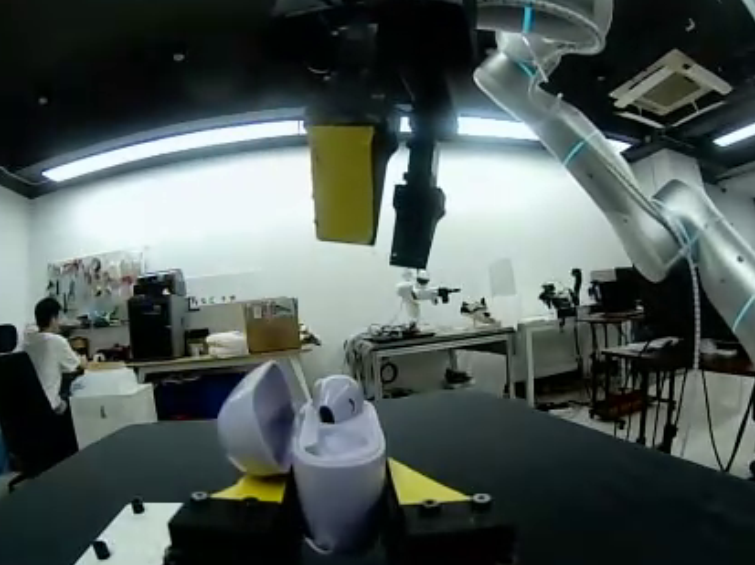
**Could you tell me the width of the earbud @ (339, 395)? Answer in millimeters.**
14

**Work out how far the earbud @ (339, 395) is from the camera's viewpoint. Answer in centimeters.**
10.9

